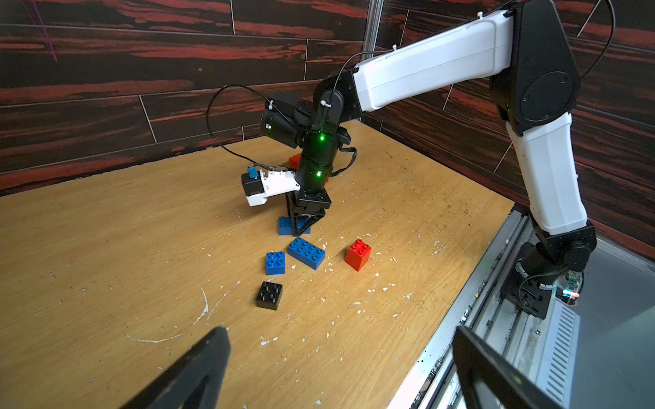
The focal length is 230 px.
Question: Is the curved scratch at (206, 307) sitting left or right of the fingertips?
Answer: Going by the photo, left.

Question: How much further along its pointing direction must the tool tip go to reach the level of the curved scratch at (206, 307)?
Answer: Approx. 0.179m.

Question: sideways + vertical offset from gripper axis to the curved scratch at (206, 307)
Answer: It's 0.191m left and 0.193m down in the gripper's frame.

